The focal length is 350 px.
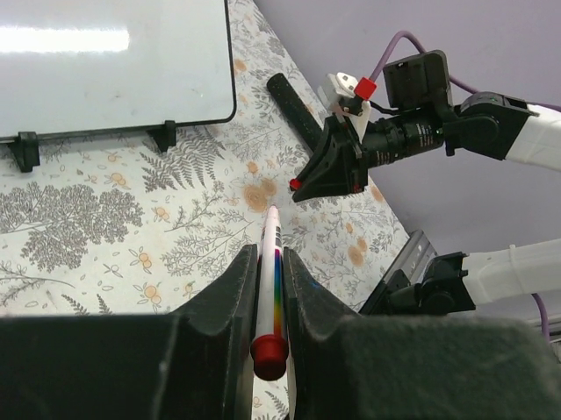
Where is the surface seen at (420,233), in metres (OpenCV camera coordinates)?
(0.333, 0.057, 0.824)

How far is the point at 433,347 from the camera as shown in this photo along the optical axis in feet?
0.106

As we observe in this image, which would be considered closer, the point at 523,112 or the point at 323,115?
the point at 523,112

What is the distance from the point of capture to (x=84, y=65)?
1.098 ft

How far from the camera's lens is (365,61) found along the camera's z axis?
765mm

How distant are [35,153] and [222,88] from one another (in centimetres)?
24.8

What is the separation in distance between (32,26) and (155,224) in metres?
0.212

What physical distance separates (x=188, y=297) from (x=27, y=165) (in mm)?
197

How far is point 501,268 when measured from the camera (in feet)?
1.513

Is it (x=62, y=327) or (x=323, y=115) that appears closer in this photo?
(x=62, y=327)

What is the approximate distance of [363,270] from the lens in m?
0.606

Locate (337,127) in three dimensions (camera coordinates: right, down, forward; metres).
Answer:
(0.070, -0.101, 0.425)

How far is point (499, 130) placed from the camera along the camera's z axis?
0.383 meters

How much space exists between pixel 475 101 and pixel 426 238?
19.65 inches

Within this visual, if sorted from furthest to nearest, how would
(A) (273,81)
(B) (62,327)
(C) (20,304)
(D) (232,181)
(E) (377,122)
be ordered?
(A) (273,81)
(D) (232,181)
(E) (377,122)
(C) (20,304)
(B) (62,327)

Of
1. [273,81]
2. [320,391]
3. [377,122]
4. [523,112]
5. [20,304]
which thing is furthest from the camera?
[273,81]

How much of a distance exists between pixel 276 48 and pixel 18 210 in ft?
2.092

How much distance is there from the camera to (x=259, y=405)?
36.3cm

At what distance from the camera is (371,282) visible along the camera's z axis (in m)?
0.605

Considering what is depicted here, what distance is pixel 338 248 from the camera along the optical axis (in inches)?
22.99

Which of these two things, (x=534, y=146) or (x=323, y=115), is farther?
(x=323, y=115)

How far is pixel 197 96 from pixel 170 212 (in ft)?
0.509

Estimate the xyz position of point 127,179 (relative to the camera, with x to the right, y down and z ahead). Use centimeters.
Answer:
(-17.1, -3.4, 38.2)
